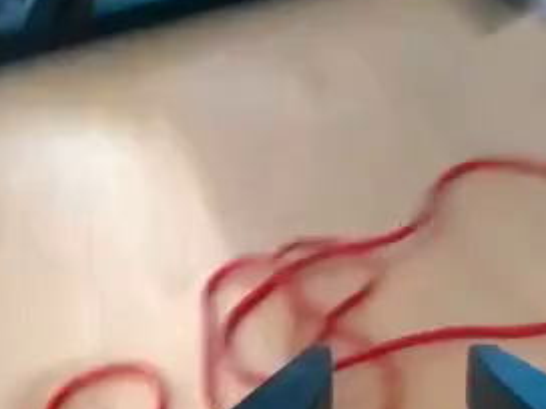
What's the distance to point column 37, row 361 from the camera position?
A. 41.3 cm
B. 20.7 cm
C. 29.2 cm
B
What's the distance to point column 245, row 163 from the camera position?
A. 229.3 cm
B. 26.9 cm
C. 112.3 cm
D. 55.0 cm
B
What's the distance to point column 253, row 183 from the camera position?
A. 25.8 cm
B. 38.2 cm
A
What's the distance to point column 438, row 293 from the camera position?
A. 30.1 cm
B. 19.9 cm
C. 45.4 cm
B
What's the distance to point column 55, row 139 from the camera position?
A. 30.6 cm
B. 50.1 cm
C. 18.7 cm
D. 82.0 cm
A
